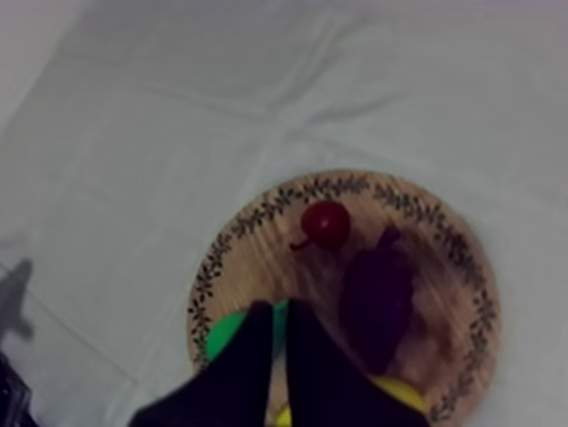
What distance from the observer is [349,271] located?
1.244ft

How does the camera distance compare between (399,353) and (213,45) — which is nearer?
(399,353)

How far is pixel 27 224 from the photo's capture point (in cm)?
56.2

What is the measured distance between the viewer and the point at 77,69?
2.091 feet

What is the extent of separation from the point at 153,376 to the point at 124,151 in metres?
0.29

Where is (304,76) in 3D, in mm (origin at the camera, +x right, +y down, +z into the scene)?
(24, -162, 507)

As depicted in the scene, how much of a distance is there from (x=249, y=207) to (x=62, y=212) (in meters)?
0.28

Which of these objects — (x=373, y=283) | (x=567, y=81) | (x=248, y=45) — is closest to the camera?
(x=373, y=283)

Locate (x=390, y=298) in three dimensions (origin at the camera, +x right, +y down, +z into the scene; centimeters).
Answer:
(8.9, 7.1, 35.7)

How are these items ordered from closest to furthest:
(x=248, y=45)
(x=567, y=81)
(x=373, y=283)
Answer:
(x=373, y=283) → (x=567, y=81) → (x=248, y=45)

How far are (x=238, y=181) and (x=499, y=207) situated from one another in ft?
0.91

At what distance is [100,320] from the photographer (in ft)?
1.57

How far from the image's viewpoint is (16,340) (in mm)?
508

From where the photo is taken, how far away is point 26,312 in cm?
51.5

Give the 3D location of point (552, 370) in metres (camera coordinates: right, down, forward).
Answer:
(0.249, 0.146, 0.335)

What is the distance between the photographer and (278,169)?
1.563 ft

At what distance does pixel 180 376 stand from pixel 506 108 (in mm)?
452

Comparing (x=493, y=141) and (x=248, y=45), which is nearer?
(x=493, y=141)

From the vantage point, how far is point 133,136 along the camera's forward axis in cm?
55.1

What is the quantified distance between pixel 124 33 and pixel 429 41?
0.46m

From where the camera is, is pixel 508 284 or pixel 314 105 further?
pixel 314 105

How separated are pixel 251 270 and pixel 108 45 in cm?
45.2

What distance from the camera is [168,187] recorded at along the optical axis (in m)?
0.51
